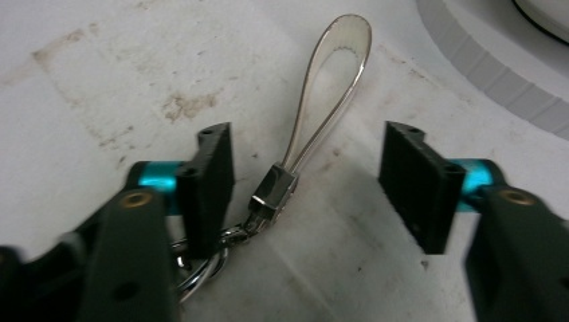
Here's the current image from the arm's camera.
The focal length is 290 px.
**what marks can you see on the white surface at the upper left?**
brownish stains and scuffs

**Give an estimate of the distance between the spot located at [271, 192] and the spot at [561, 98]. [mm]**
113 mm

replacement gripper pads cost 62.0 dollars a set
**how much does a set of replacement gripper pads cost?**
a set costs 62.0 dollars.

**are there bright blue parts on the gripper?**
yes, there's a shiny blue part on each side of the gripper.

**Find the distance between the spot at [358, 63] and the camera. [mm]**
127 mm

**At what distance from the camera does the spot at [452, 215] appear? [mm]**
67 mm

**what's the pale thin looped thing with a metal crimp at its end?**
it's a loop of cord or strap, like the kind on a keychain or phone charm.

